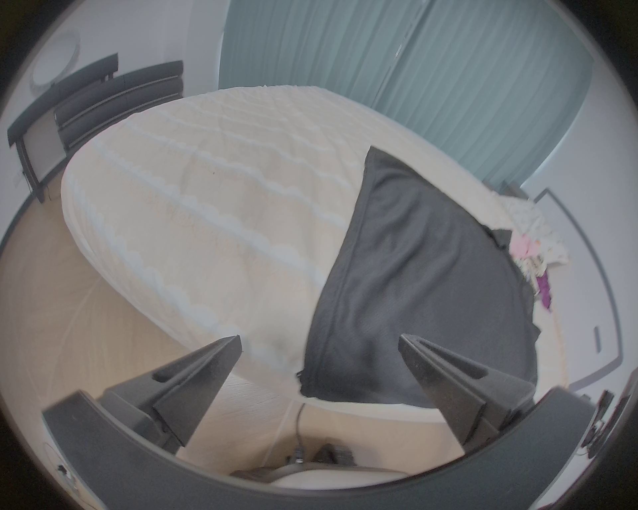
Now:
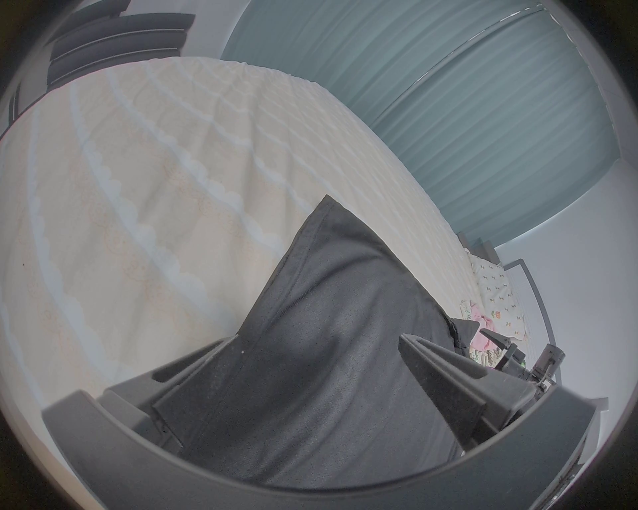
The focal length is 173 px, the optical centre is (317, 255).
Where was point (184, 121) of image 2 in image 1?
[275, 123]
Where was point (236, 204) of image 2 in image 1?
[333, 152]
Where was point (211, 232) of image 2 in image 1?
[329, 161]
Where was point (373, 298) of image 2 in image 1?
[418, 193]
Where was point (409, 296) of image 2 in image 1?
[442, 199]
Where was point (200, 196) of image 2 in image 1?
[314, 150]
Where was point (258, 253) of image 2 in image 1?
[353, 169]
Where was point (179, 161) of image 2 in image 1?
[292, 138]
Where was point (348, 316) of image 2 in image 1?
[407, 196]
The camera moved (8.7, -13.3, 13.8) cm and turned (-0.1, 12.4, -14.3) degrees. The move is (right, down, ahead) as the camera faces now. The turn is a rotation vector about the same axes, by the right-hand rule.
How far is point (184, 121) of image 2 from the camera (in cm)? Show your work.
Match in image 1: (275, 123)
Lens distortion: too large to triangulate
Depth by eye ~ 14.9 cm
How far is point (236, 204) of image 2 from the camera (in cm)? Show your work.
Match in image 1: (333, 152)
Lens distortion: too large to triangulate
Depth by eye ~ 14.9 cm
